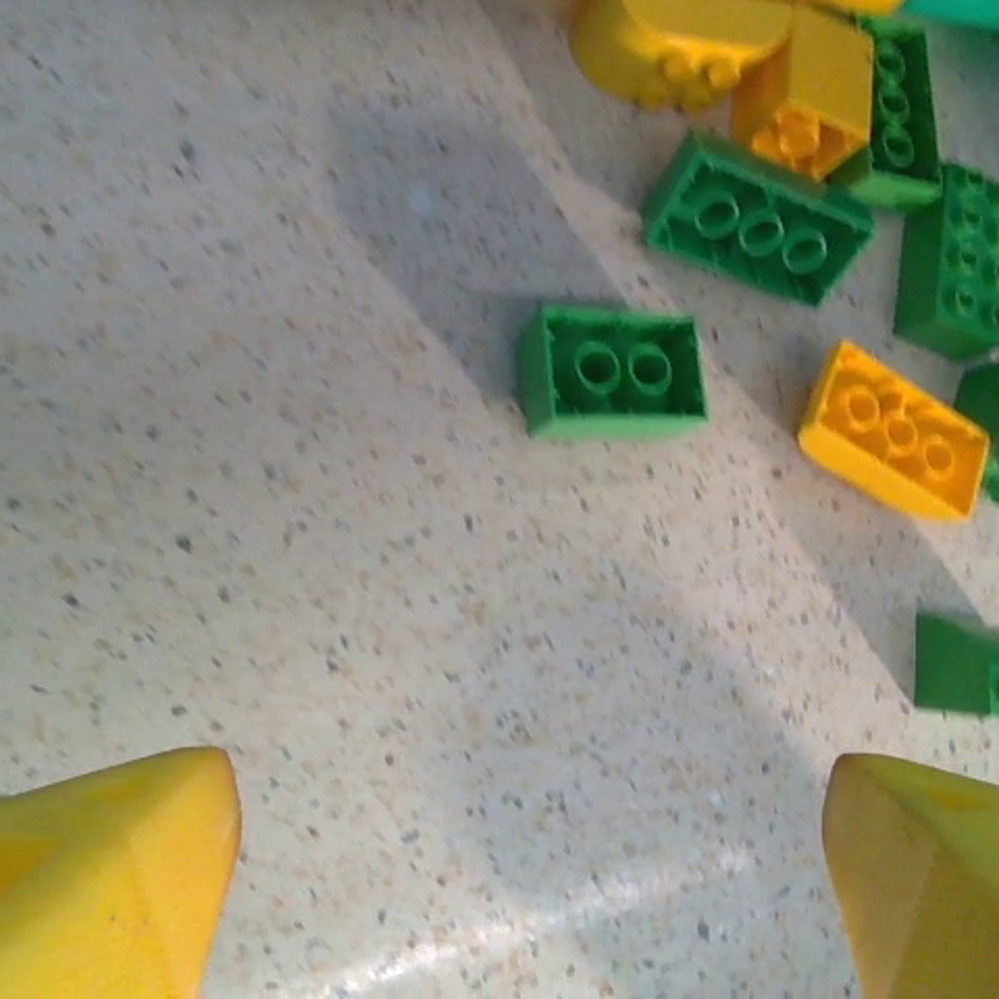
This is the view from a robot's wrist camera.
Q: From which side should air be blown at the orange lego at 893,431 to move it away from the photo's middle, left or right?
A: left
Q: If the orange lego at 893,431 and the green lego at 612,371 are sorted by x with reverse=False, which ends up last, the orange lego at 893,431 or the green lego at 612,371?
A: the orange lego
